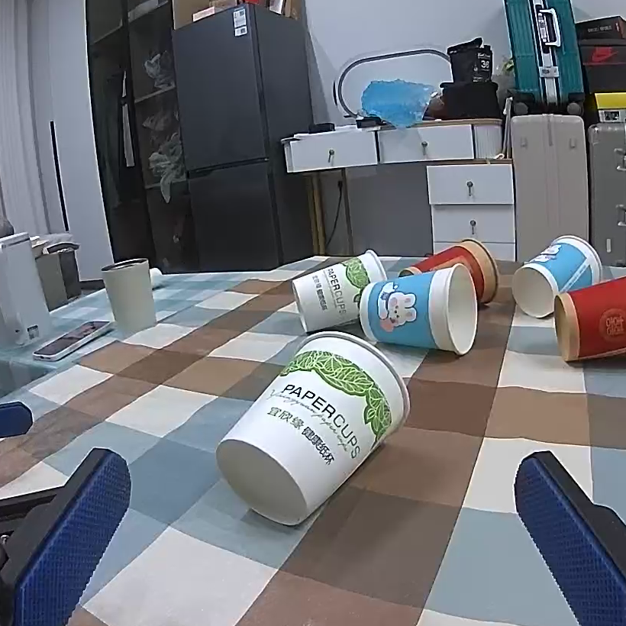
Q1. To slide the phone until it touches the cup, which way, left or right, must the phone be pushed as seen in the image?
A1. right

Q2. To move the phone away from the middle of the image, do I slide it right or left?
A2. left

